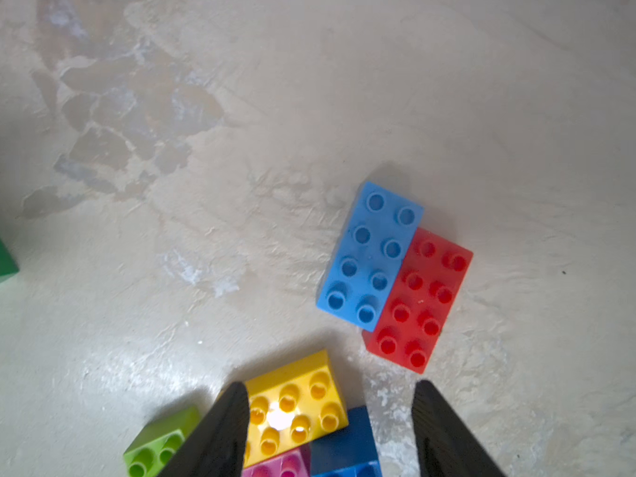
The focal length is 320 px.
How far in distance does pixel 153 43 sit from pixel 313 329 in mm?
166

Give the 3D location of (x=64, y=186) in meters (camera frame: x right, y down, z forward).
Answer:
(-0.135, -0.026, 0.173)

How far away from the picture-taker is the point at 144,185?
173 mm

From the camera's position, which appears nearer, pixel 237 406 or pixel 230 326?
pixel 237 406

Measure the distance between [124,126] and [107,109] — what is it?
0.040 ft

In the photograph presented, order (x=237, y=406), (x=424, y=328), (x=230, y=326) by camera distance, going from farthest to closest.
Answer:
(x=230, y=326)
(x=424, y=328)
(x=237, y=406)

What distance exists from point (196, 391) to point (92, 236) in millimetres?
98

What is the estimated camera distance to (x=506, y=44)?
165 mm

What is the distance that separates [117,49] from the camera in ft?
0.54

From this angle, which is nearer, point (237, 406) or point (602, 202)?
point (237, 406)

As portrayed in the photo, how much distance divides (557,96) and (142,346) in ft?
0.87

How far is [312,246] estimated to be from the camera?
176 millimetres

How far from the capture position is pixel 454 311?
0.590 ft

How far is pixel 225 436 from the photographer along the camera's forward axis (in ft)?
0.27

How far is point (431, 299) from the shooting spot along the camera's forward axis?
0.520ft

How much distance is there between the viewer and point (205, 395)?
0.605 feet

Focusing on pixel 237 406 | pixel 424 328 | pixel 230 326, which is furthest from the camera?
pixel 230 326

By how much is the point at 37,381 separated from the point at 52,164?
0.11m

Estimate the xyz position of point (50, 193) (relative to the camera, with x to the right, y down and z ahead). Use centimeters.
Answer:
(-14.2, -2.3, 17.4)

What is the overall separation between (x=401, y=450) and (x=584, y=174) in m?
0.18

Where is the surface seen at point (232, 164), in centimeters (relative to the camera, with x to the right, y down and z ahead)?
(-4.6, -3.7, 17.2)

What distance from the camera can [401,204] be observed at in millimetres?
153
